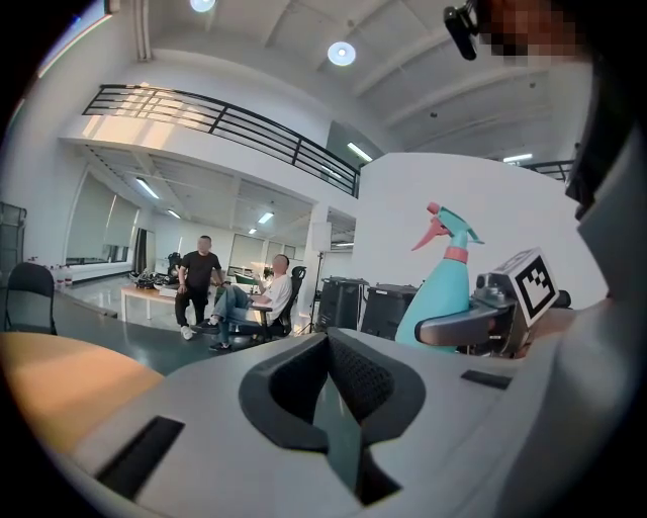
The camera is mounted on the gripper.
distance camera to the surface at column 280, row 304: 1.5 m.
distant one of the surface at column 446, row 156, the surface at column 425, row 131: The surface at column 425, row 131.
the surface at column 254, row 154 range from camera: 1.9 m.
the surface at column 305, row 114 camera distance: 2.6 m.
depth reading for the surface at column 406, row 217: 2.2 m.
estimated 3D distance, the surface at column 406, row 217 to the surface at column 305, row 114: 3.0 m.
